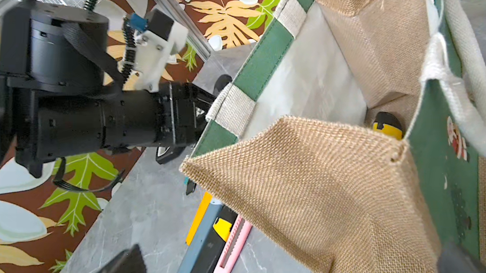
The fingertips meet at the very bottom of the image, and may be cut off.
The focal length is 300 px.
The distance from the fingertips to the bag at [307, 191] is 0.148 m.
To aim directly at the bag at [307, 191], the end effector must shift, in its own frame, down.
